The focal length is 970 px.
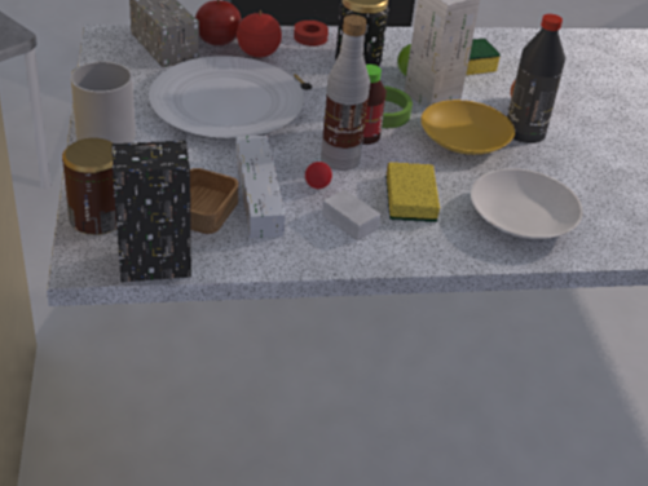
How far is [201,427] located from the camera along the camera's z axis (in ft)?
6.812

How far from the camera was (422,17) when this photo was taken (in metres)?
1.504

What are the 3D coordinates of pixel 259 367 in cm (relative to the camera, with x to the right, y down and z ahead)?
(-14.7, 28.4, 221.7)

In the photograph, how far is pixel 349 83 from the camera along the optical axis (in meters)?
1.331

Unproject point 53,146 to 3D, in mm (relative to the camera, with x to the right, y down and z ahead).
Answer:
(-788, -281, 2810)

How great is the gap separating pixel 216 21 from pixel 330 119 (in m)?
0.373

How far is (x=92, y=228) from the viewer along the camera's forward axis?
1.257 metres

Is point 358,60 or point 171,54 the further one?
point 171,54

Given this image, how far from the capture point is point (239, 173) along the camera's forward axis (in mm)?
1381

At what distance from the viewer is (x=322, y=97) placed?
1576 mm

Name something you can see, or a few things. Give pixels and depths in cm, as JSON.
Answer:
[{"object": "block", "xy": [351, 215], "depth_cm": 130.0}, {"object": "bottle", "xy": [347, 100], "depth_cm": 134.5}, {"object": "plate", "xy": [226, 97], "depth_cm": 154.6}, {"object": "jar", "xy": [375, 20], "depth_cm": 158.2}]

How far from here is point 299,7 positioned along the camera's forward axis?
251.9 cm

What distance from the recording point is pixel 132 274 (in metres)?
1.200

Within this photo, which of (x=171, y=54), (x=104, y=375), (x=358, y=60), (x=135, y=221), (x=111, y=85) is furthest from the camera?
(x=104, y=375)

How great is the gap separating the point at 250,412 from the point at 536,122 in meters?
0.968

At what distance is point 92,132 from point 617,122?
84.4cm

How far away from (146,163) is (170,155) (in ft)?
0.100
